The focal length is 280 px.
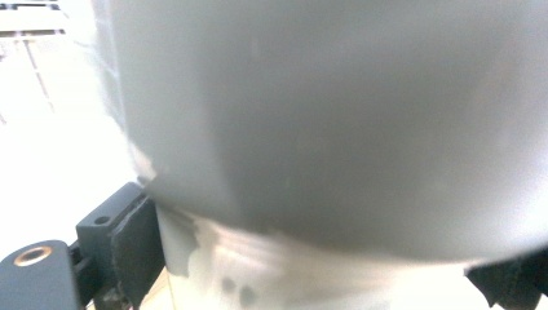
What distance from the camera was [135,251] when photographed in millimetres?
70

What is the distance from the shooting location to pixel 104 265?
6.5 cm

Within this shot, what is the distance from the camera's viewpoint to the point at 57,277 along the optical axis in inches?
2.13

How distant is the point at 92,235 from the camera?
2.52 inches
